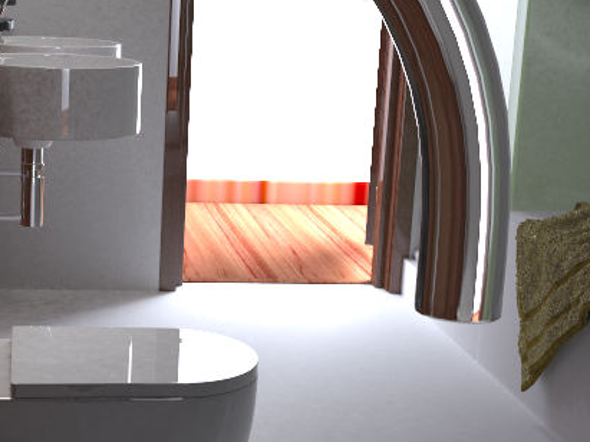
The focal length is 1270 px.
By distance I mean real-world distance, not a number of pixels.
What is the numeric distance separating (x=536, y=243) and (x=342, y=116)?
1.10 feet

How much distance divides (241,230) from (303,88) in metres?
0.21

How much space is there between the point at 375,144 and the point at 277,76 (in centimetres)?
16

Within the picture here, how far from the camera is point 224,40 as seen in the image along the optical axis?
1.67m

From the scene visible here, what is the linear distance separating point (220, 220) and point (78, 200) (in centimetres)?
19

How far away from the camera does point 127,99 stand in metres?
1.66

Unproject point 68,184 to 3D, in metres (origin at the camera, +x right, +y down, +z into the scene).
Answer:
(-0.30, -0.05, 1.67)

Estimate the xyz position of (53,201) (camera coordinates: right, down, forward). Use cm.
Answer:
(-32, -3, 167)

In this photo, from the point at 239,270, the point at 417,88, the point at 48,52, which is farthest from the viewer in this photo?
the point at 239,270

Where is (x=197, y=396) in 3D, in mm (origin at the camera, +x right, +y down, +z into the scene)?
(-136, 245, 1771)

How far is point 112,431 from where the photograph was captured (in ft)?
5.76

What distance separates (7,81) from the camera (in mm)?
1627

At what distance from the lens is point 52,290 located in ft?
5.56

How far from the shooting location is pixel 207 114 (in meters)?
1.69

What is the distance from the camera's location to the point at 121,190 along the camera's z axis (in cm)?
169

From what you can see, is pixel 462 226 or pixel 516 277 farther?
pixel 516 277

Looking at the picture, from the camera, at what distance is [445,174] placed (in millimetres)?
275

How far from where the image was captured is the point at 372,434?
1836mm

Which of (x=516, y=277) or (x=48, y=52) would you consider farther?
(x=516, y=277)

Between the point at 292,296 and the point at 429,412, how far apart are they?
270mm

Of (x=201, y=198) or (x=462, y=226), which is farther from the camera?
(x=201, y=198)

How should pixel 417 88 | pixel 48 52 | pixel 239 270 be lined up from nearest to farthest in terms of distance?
pixel 417 88 < pixel 48 52 < pixel 239 270

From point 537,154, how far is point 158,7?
1.84 ft
